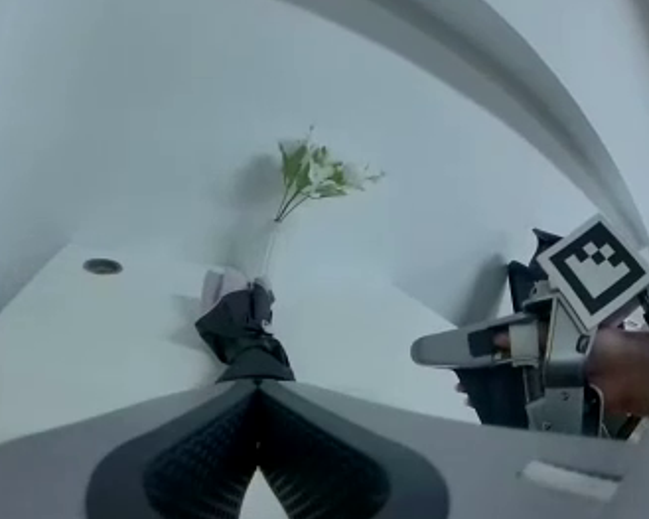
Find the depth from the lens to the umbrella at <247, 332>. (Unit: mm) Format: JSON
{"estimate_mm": 301}
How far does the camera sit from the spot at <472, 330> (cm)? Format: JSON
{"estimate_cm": 23}
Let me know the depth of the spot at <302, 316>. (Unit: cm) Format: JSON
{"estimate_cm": 50}
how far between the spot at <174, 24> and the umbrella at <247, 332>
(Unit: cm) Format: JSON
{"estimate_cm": 54}
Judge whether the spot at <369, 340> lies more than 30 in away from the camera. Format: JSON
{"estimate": false}
